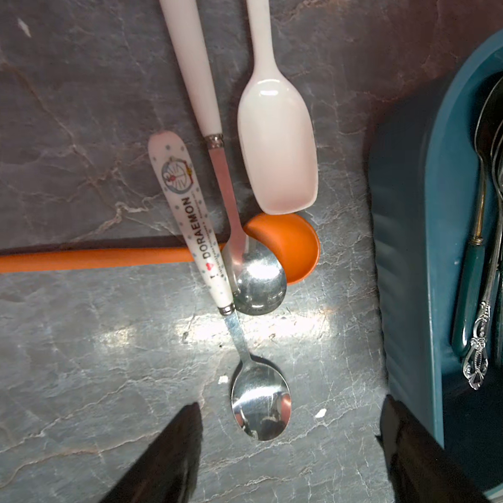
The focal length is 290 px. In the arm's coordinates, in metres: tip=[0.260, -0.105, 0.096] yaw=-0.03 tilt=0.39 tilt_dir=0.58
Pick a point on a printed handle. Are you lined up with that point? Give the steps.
Printed handle: at (169, 155)
Where the gripper would land: (250, 313)
Gap right in the picture ≈ -0.034 m
Gap up in the picture ≈ 0.080 m
Picture right, in the arm's axes = (cos(yaw), sin(yaw)) = (cos(-0.03), sin(-0.03)) = (1.000, -0.030)
Picture up, in the arm's axes = (-sin(yaw), cos(yaw)) = (0.030, 1.000)
Move = gap right × picture right + gap up × picture up = -0.034 × (1.000, -0.030) + 0.080 × (0.030, 1.000) = (-0.032, 0.081) m
Target = tip + move = (0.260, -0.105) + (-0.032, 0.081) = (0.228, -0.024) m
Length of the move = √((-0.032)² + 0.081²) = 0.087 m
Lined up (within 0.02 m)? 0.087 ≥ 0.02, so no
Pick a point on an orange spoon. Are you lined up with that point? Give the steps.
Orange spoon: at (286, 233)
Where the gripper would land: (250, 313)
Gap right in the picture ≈ 0.019 m
Gap up in the picture ≈ 0.045 m
Picture right, in the arm's axes = (cos(yaw), sin(yaw)) = (cos(-0.03), sin(-0.03)) = (1.000, -0.030)
Picture up, in the arm's axes = (-sin(yaw), cos(yaw)) = (0.030, 1.000)
Move = gap right × picture right + gap up × picture up = 0.019 × (1.000, -0.030) + 0.045 × (0.030, 1.000) = (0.020, 0.044) m
Target = tip + move = (0.260, -0.105) + (0.020, 0.044) = (0.280, -0.061) m
Length of the move = √(0.020² + 0.044²) = 0.048 m
Lined up (within 0.02 m)? 0.048 ≥ 0.02, so no
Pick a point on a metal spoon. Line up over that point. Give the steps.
Metal spoon: at (258, 280)
Where the gripper would land: (250, 313)
Gap right in the picture ≈ 0.003 m
Gap up in the picture ≈ 0.021 m
Picture right, in the arm's axes = (cos(yaw), sin(yaw)) = (cos(-0.03), sin(-0.03)) = (1.000, -0.030)
Picture up, in the arm's axes = (-sin(yaw), cos(yaw)) = (0.030, 1.000)
Move = gap right × picture right + gap up × picture up = 0.003 × (1.000, -0.030) + 0.021 × (0.030, 1.000) = (0.004, 0.021) m
Target = tip + move = (0.260, -0.105) + (0.004, 0.021) = (0.264, -0.084) m
Length of the move = √(0.004² + 0.021²) = 0.021 m
Lined up to begin with (within 0.02 m)? 0.021 ≥ 0.02, so no
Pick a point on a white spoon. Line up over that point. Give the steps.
White spoon: at (277, 143)
Where the gripper would land: (250, 313)
Gap right in the picture ≈ 0.014 m
Gap up in the picture ≈ 0.087 m
Picture right, in the arm's axes = (cos(yaw), sin(yaw)) = (cos(-0.03), sin(-0.03)) = (1.000, -0.030)
Picture up, in the arm's axes = (-sin(yaw), cos(yaw)) = (0.030, 1.000)
Move = gap right × picture right + gap up × picture up = 0.014 × (1.000, -0.030) + 0.087 × (0.030, 1.000) = (0.017, 0.087) m
Target = tip + move = (0.260, -0.105) + (0.017, 0.087) = (0.277, -0.018) m
Length of the move = √(0.017² + 0.087²) = 0.089 m
Lined up to begin with (within 0.02 m)? 0.089 ≥ 0.02, so no
